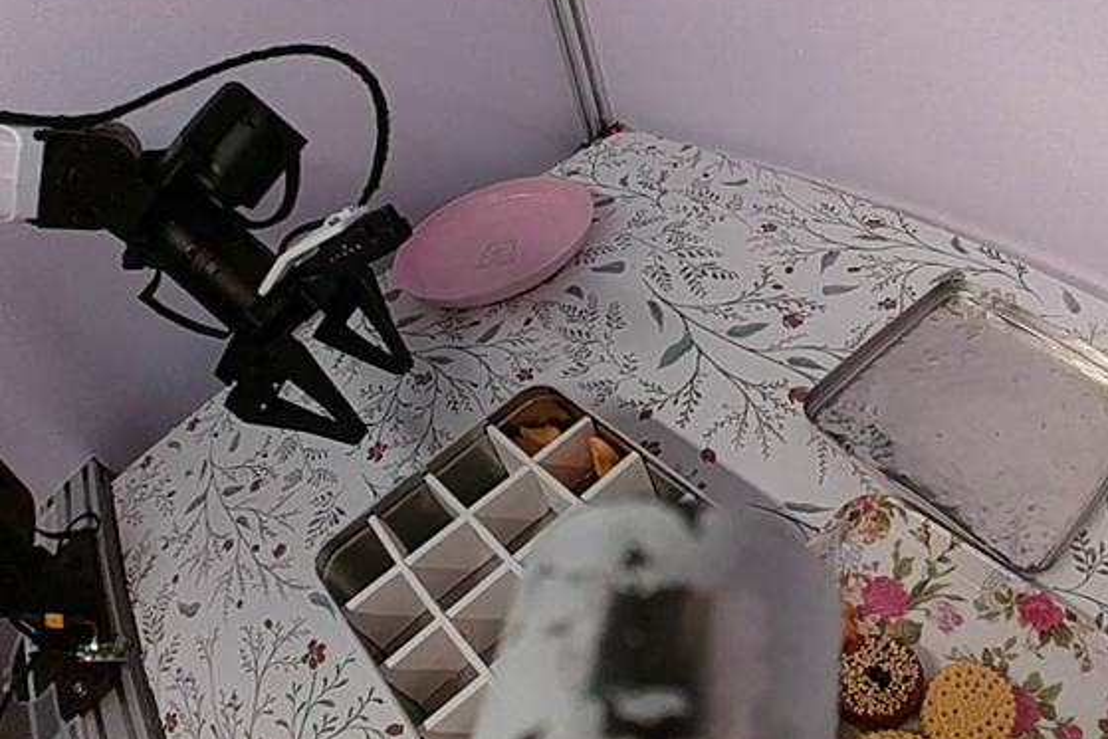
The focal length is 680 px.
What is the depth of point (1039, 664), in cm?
27.7
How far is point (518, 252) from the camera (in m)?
0.616
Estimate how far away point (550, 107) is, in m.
0.775
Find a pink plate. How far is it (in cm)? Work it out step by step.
Pixel: (504, 236)
Opposite edges: (395, 276), (591, 211)
Size in pixels = √((591 - 395)² + (276 - 211)²) = 206 px
Real size ≈ 19.5 cm
Depth = focal length × real size / size in pixels = 680 × 19.5 / 206 = 64.4 cm
